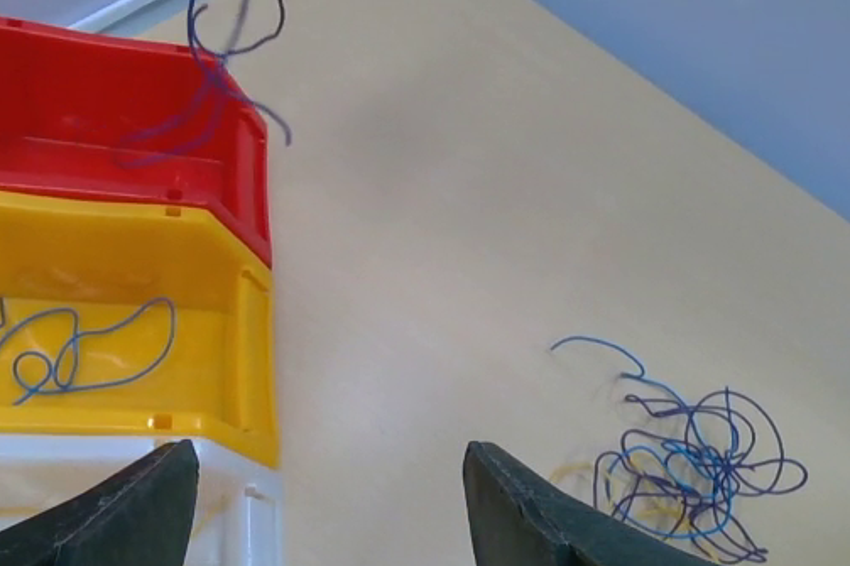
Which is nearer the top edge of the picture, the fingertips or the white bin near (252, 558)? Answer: the fingertips
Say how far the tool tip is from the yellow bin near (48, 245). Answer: 0.240 meters
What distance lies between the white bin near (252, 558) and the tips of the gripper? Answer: 0.161 meters
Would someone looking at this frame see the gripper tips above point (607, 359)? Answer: no
